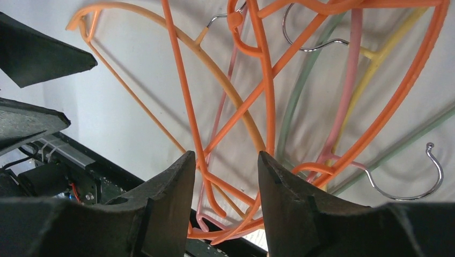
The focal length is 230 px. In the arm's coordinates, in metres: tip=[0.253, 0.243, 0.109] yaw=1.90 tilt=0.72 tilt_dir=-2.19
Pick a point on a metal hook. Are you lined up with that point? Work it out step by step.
Metal hook: at (430, 144)
Spot straight below the gripper: (272, 117)
Error right in the picture: about 0.128 m
Error up in the picture: about -0.005 m
Picture right, in the arm's axes = (cos(yaw), sin(yaw)) = (cos(1.90), sin(1.90)) = (-0.323, 0.946)
Picture up, in the arm's axes = (-sin(yaw), cos(yaw)) = (-0.946, -0.323)
Move = error right * picture right + error up * picture up = 0.128 * (-0.323, 0.946) + (-0.005) * (-0.946, -0.323) = (-0.037, 0.123) m
Goal = tip + move = (0.253, 0.243) + (-0.037, 0.123) = (0.216, 0.366) m
Distance to move = sqrt((-0.037)^2 + 0.123^2) = 0.128 m
Lined up (within 0.02 m)? 0.128 >= 0.02, so no
